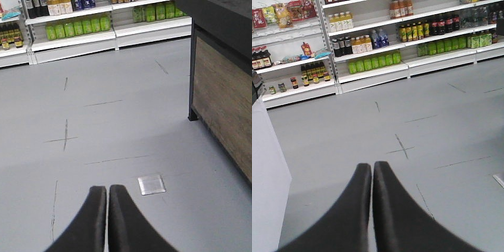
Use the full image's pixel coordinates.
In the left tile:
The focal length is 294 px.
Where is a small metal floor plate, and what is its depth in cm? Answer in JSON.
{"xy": [151, 183], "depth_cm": 143.4}
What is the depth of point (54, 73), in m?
2.891
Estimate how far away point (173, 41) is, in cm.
317.4
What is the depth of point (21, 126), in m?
2.096
